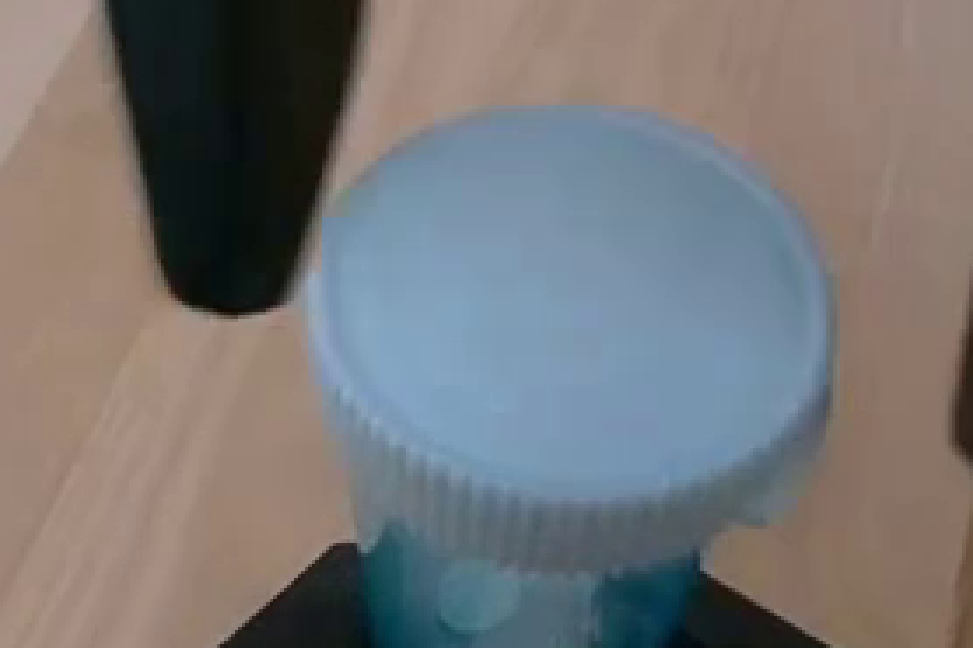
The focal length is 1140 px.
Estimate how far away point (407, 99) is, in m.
0.218
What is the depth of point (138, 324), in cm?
20.6
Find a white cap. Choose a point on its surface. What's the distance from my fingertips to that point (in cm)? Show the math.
Where the fingertips would meet: at (493, 612), depth ≈ 11.0 cm
White cap: at (568, 288), depth ≈ 5.5 cm
Ahead = object depth − fingertip depth = 5.5 − 11.0 = -5.5 cm
Right of the fingertips ≈ -0.1 cm
Down from the fingertips ≈ -2.5 cm
Distance = √(ahead² + right² + down²) = √((-5.5)² + (-0.1)² + (-2.5)²) = 6.0 cm
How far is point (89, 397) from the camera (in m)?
0.202
